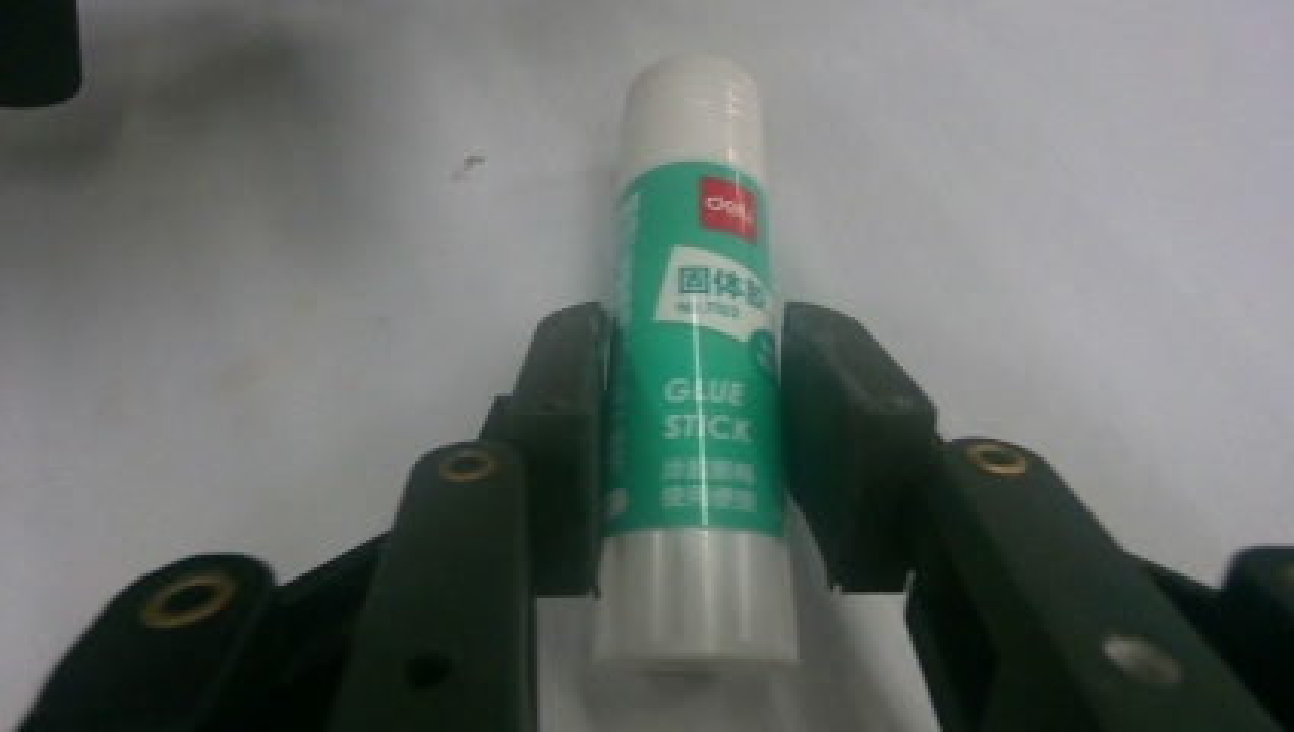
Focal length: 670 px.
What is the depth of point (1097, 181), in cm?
13.4
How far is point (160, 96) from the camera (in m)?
0.143
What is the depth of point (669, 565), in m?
0.070
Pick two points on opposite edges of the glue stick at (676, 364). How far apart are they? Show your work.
Physical size ≈ 2.1 cm
Endpoints: (611, 364), (776, 364)
Size in pixels = 776 − 611 = 165 px
